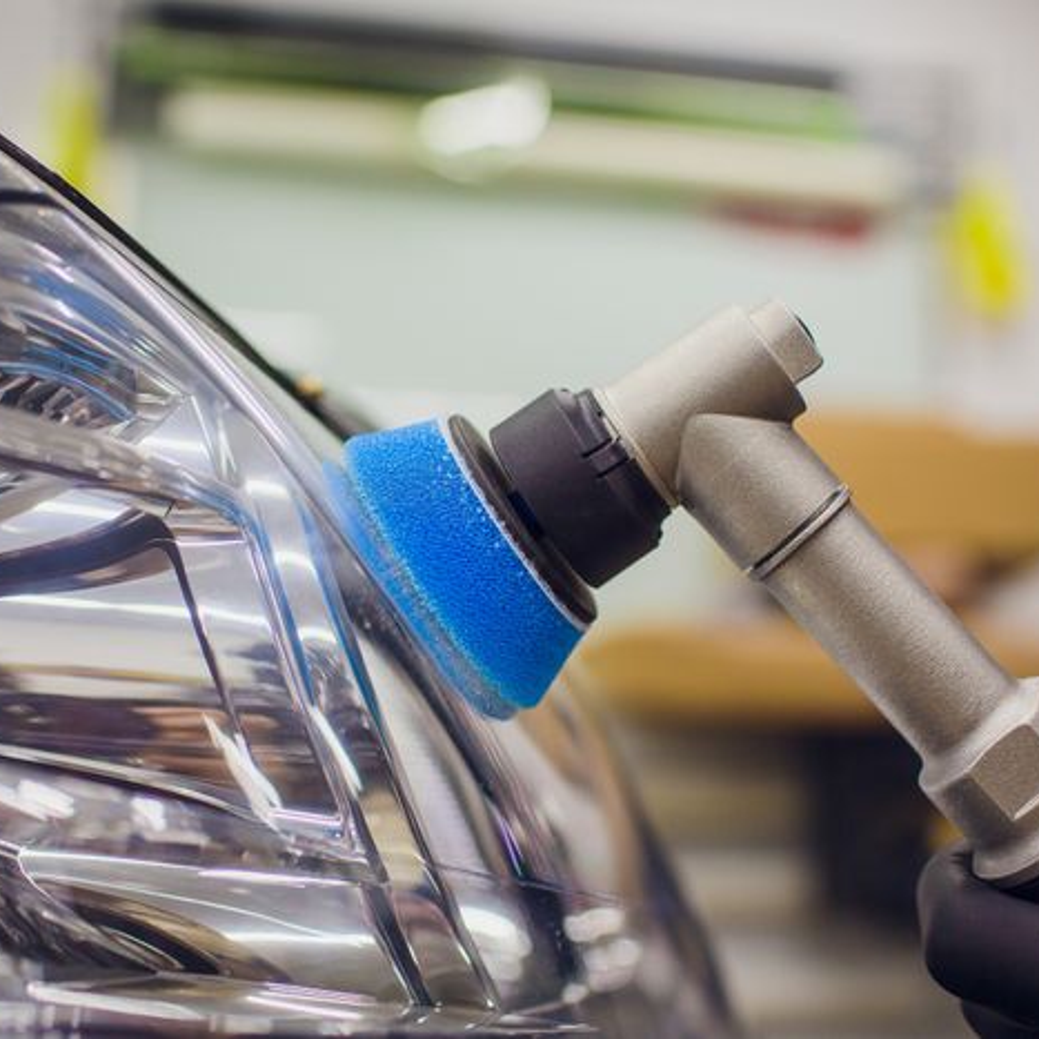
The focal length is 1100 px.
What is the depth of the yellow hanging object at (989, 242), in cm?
155.5
